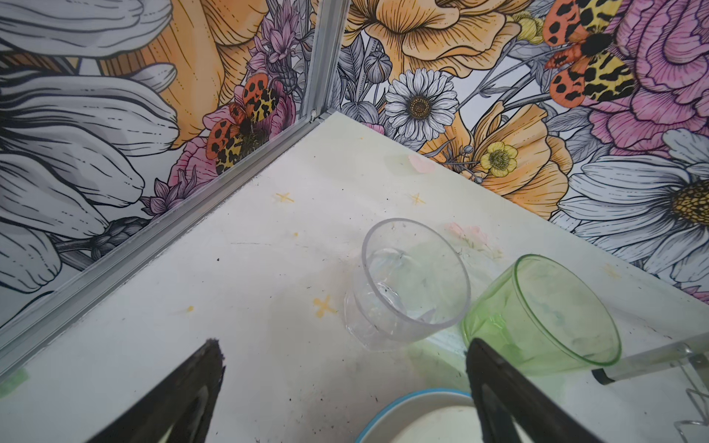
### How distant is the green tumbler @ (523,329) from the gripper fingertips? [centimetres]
Approx. 16.6 centimetres

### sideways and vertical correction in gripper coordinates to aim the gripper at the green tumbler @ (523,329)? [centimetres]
13.5 centimetres to the right, 6.9 centimetres down

